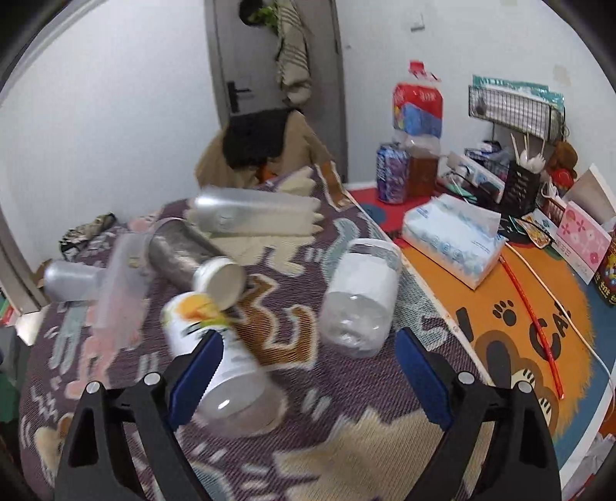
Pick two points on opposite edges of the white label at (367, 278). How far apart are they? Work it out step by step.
Physical span: about 5.8 cm
Edges: (336, 269), (397, 288)
Span in pixels = sqrt((397 - 336)^2 + (288 - 269)^2) = 64 px
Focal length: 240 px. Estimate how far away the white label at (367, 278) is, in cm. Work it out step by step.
Distance = focal length * physical span / span in pixels = 240 * 5.8 / 64 = 21.8 cm
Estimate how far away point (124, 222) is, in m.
1.480
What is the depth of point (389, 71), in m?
0.860
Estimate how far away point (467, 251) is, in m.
0.242
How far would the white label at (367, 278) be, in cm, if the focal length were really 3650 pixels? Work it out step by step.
Distance = focal length * physical span / span in pixels = 3650 * 5.8 / 64 = 330.8 cm
